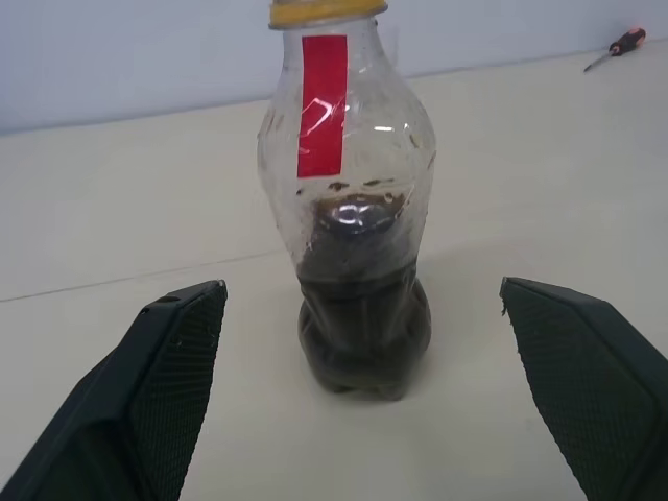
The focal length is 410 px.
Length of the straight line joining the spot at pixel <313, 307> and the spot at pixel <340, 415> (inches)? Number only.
2.0
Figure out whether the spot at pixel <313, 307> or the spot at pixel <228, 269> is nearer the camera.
spot at pixel <313, 307>
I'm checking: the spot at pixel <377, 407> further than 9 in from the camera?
No
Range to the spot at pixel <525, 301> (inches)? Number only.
3.6
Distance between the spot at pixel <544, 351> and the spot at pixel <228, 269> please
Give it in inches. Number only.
8.6
